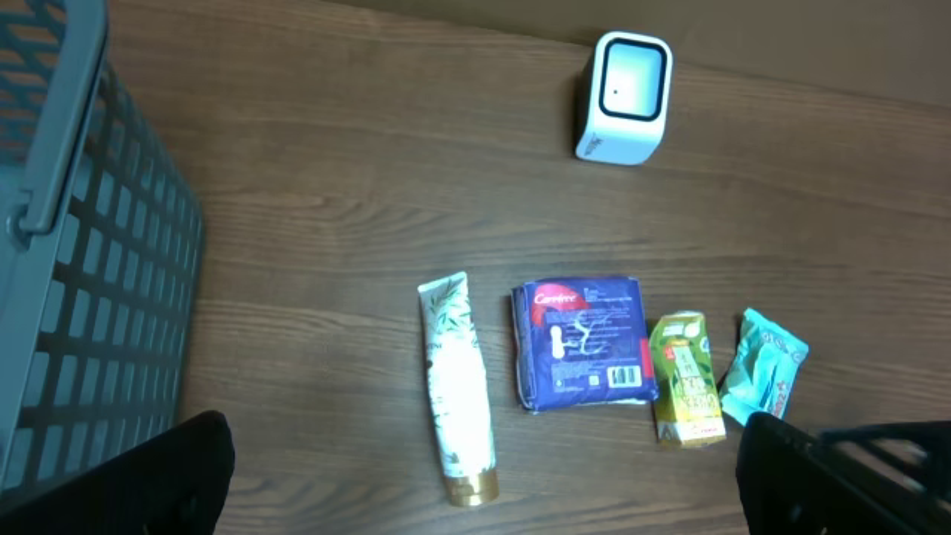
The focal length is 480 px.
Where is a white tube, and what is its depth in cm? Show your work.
Location: (453, 355)
Opposite edges: (444, 278), (471, 506)
Size in the image = sqrt((471 - 444)^2 + (506 - 278)^2) = 230 px
Actual size: about 20.9 cm
Depth = focal length * actual size / size in the image = 480 * 20.9 / 230 = 43.6 cm
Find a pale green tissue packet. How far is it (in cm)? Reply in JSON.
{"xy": [770, 349], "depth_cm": 51.9}
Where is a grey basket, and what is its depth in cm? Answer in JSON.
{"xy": [104, 229], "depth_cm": 27.9}
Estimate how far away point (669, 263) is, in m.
0.562
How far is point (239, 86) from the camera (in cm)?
53.8
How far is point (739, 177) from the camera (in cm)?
60.6
